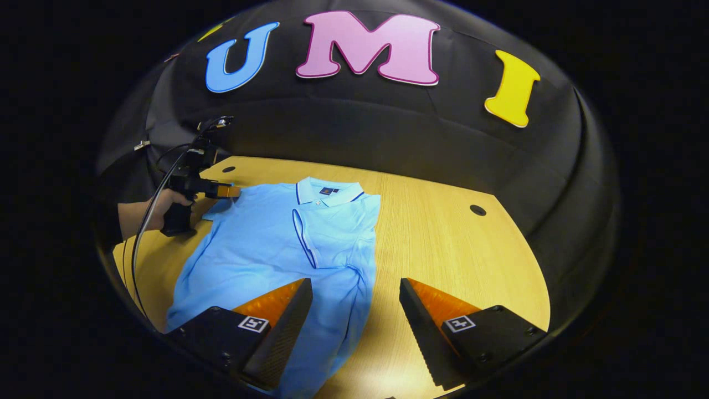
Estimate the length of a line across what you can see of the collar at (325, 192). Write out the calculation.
Real size ~ 16.6 cm
Edge pixels: (296, 190), (361, 195)
Apparent size = sqrt((361 - 296)**2 + (195 - 190)**2) = 65 px
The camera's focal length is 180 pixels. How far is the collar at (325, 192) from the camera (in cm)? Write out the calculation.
Distance = focal length * real size / apparent size = 180 * 16.6 / 65 = 46.0 cm
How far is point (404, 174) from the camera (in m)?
0.550
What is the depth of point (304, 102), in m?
0.408
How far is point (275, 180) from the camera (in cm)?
48.9
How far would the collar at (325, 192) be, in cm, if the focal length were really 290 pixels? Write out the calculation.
Distance = focal length * real size / apparent size = 290 * 16.6 / 65 = 74.1 cm
